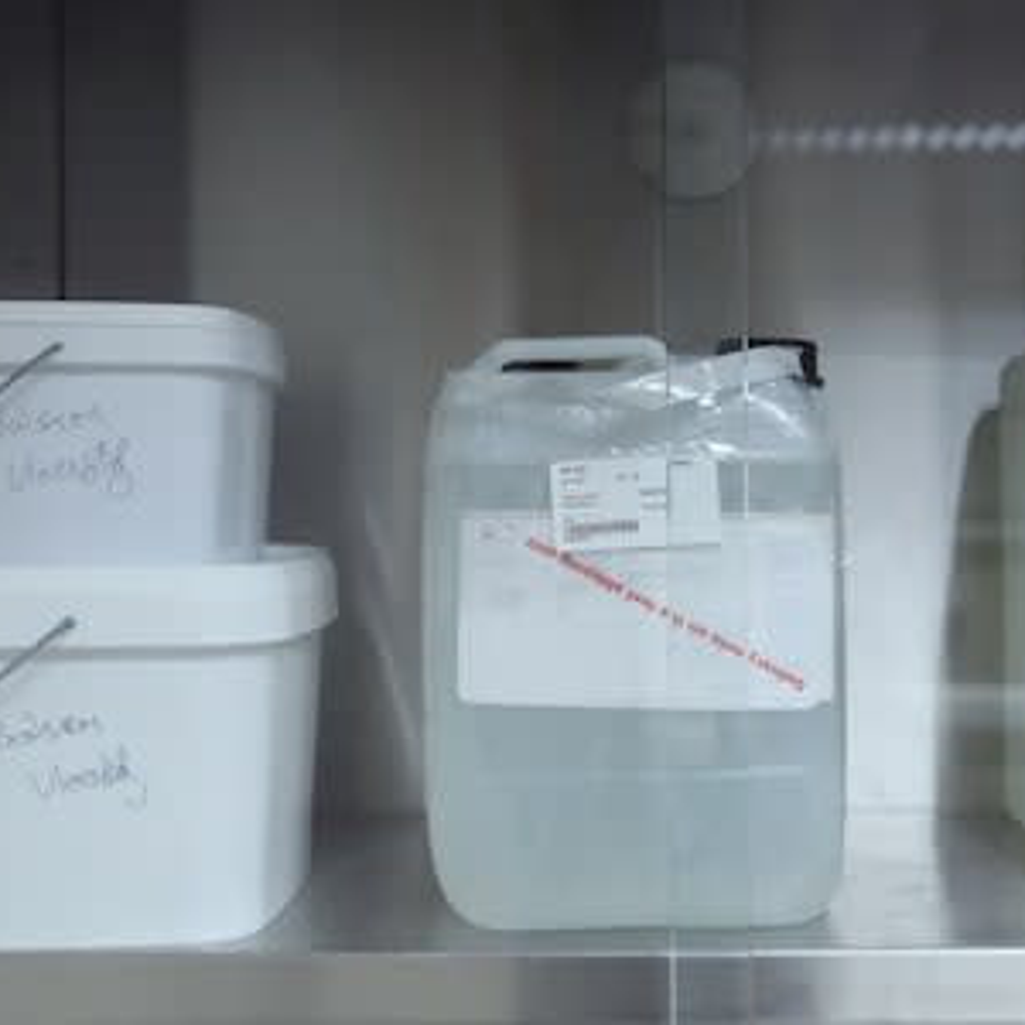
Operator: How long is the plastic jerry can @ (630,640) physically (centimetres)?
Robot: close to 36.5 centimetres
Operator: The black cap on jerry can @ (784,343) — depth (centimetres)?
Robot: The black cap on jerry can @ (784,343) sits about 116.3 centimetres away.
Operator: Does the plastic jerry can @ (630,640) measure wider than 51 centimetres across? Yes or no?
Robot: No
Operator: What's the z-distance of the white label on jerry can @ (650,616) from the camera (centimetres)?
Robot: It's about 110.0 centimetres away.
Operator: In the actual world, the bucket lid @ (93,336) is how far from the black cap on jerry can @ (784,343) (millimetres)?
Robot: That's roughly 437 millimetres.
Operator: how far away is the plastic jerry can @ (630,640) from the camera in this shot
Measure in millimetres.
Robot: The plastic jerry can @ (630,640) sits about 1099 millimetres away.
